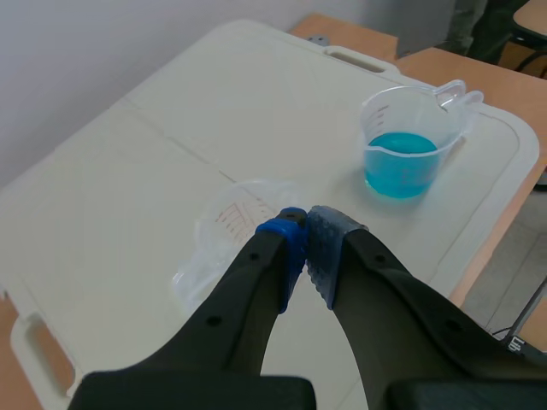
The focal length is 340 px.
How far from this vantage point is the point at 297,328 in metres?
0.315

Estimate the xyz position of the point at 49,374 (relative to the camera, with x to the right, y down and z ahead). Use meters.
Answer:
(-0.234, 0.168, 0.344)

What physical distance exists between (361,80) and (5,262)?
53.1cm

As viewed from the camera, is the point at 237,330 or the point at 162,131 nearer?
the point at 237,330

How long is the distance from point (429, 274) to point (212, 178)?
0.901 feet

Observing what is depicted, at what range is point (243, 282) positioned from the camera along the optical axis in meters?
0.066

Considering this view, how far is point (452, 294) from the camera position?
312 millimetres

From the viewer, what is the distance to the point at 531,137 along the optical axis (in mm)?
382

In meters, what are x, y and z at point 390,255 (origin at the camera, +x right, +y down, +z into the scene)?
(0.025, 0.010, 0.075)

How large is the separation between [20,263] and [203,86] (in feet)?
1.164

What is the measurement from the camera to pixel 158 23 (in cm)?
64.5

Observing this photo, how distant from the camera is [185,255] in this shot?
14.97 inches

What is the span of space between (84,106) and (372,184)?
0.553m

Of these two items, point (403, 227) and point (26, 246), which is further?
point (26, 246)

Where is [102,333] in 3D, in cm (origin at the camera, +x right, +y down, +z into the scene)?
(-18.1, 12.7, 34.7)

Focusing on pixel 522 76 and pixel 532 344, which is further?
pixel 522 76

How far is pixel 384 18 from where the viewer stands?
1.261 meters

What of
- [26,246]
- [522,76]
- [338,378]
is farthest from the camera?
[522,76]

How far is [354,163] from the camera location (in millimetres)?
404

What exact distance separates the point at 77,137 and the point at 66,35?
0.571ft

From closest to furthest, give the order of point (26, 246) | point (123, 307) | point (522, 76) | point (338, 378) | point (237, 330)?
point (237, 330) < point (338, 378) < point (123, 307) < point (26, 246) < point (522, 76)

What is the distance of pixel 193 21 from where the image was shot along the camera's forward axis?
69.9 centimetres

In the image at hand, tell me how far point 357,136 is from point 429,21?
1109mm
